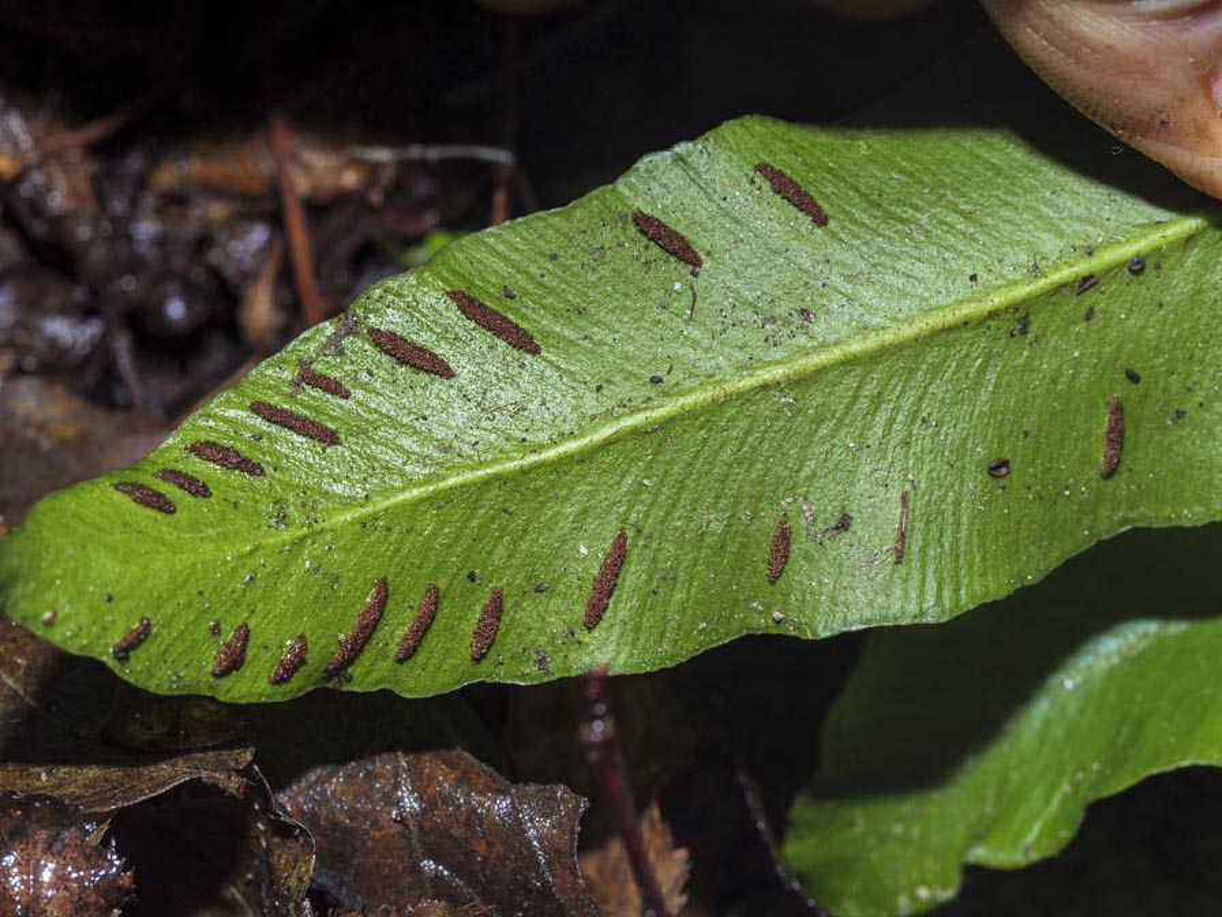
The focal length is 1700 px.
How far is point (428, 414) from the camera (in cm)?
14.7
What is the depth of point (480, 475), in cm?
14.6
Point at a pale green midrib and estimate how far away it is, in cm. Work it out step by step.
Pixel: (773, 375)
Opposite edges: (194, 553), (1210, 212)
Size in pixels = √((1210 - 194)² + (553 - 212)²) = 1072 px
Physical size ≈ 9.4 cm
Distance from the camera = focal length × physical size / size in pixels = 1700 × 9.4 / 1072 = 14.9 cm
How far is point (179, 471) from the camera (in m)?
0.143
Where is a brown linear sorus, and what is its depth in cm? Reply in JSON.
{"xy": [606, 581], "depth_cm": 14.9}
